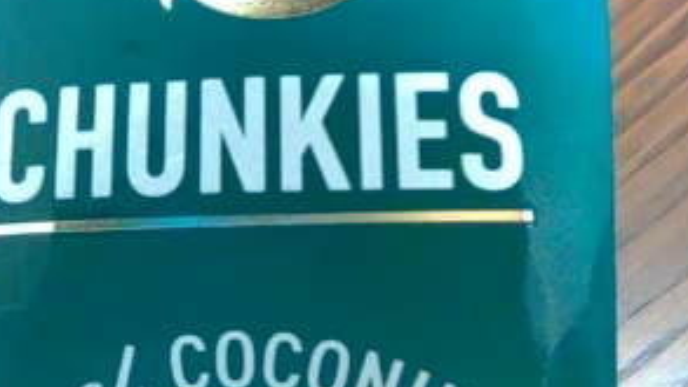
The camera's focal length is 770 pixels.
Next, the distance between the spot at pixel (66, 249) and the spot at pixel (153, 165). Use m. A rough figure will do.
My estimate is 0.01 m.
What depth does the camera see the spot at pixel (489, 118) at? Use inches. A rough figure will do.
Roughly 3 in.
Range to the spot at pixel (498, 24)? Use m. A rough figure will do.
Maybe 0.08 m.
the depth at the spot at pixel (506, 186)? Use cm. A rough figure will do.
I'd say 7 cm.
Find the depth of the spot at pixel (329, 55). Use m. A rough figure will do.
Estimated at 0.07 m.
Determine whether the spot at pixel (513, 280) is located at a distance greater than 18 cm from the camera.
No.
